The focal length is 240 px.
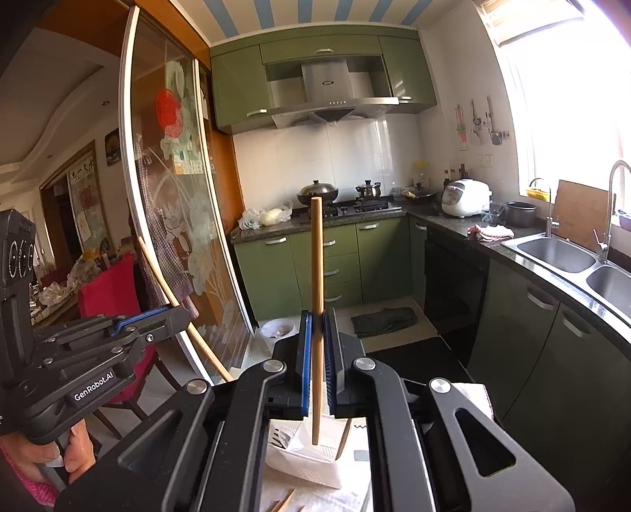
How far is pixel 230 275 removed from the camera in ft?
5.349

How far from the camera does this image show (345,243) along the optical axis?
1.702 meters

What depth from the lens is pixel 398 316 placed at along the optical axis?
1751mm

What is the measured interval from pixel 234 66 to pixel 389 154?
1.540 meters

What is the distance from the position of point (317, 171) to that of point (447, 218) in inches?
47.19

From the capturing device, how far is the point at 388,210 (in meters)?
1.672

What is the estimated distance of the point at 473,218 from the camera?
1.188 m

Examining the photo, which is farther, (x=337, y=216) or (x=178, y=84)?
(x=337, y=216)

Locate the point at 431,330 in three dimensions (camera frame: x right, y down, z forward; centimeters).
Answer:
(82.7, 49.2, 151.7)

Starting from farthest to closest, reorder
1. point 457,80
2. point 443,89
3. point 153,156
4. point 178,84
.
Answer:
point 443,89 > point 457,80 > point 178,84 > point 153,156

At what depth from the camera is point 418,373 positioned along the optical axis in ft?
3.935

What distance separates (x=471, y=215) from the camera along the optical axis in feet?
4.020

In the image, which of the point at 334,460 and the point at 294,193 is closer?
the point at 334,460

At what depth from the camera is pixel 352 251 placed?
172.3cm

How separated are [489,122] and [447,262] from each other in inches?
39.99

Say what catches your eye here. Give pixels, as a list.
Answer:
- upright chopstick (316, 314)

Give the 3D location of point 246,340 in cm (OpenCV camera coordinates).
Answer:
(-49.4, 59.4, 168.8)

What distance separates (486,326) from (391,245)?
0.960 meters
